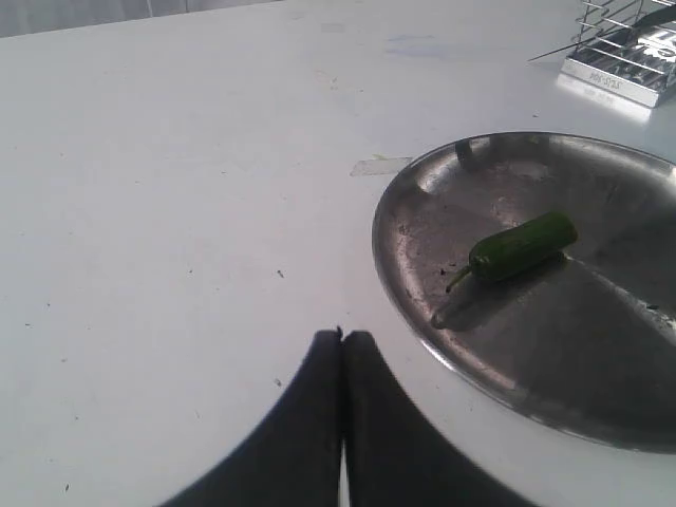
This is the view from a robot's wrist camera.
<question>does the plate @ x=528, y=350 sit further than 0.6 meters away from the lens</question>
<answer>no</answer>
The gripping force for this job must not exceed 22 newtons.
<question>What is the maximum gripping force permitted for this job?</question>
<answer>The maximum permitted gripping force is 22 newtons.</answer>
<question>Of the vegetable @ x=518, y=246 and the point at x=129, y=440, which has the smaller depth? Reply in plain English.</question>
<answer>Between the vegetable @ x=518, y=246 and the point at x=129, y=440, the one more in the foreground is the point at x=129, y=440.</answer>
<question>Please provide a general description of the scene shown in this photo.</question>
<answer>The photo shows a pale, lightly speckled tabletop with a dark grey metal dish on the right, in which a green pepper-like vegetable rests. A metal wire holder with a dark object in it stands in the upper right corner. A dark, pointed gripper extends into view from the bottom edge.</answer>
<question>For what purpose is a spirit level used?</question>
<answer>A spirit level is used to check whether a surface is perfectly horizontal or vertical.</answer>
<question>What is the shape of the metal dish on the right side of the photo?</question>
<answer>Round and shallow</answer>
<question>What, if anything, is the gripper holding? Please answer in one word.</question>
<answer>Nothing</answer>
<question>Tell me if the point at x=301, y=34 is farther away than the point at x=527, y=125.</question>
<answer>yes</answer>
